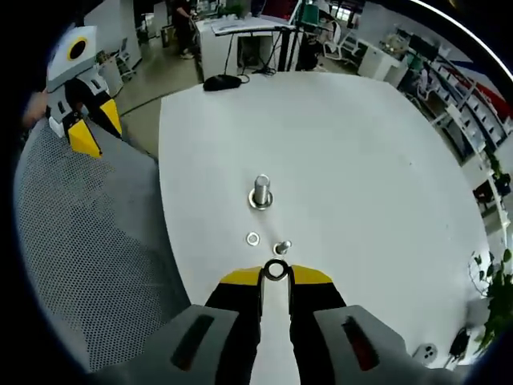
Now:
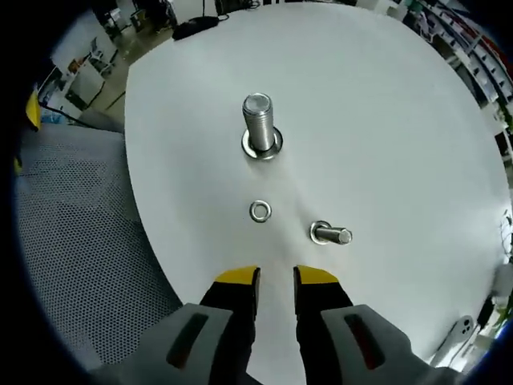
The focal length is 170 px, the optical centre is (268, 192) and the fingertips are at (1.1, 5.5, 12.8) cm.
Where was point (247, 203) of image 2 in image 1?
[244, 233]
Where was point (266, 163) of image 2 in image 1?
[261, 211]
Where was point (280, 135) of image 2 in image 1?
[271, 196]
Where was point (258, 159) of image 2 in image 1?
[256, 208]
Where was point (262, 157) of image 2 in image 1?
[258, 208]
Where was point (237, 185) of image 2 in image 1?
[241, 222]
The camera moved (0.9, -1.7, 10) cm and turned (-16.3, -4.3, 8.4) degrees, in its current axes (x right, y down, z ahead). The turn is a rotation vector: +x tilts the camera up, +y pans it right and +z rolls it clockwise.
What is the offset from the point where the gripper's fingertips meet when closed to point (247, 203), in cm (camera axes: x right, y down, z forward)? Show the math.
In image 1: (244, 233)
Lens distortion: too large to triangulate
Depth by eye ≈ 15.1 cm
Right of the camera = (x − centre x) × depth ÷ focal length = (247 − 268) × 15.1 ÷ 170 = -1.9 cm
Down from the camera = (y − centre y) × depth ÷ focal length = (203 − 192) × 15.1 ÷ 170 = 1.0 cm
Offset = (right, down, depth) − fingertips = (-1.9, 1.0, 15.1) − (1.1, 5.5, 12.8) = (-3.0, -4.5, 2.3) cm
If I closed now, would that point be between the fingertips? no
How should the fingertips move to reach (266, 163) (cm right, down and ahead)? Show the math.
In image 1: (261, 211)
Lens distortion: small
With the camera's turn undone = (261, 211) rotated by (16.3, 4.3, -8.4) degrees = (273, 162)
Disparity in x = 273 − 266 = 7 px, too small to triangulate
Depth by eye ≈ 15.7 cm
Right of the camera = (x − centre x) × depth ÷ focal length = (266 − 268) × 15.7 ÷ 170 = -0.2 cm
Down from the camera = (y − centre y) × depth ÷ focal length = (163 − 192) × 15.7 ÷ 170 = -2.7 cm
Offset = (right, down, depth) − fingertips = (-0.2, -2.7, 15.7) − (1.1, 5.5, 12.8) = (-1.3, -8.2, 2.9) cm
If I closed now, would that point be between the fingertips? no
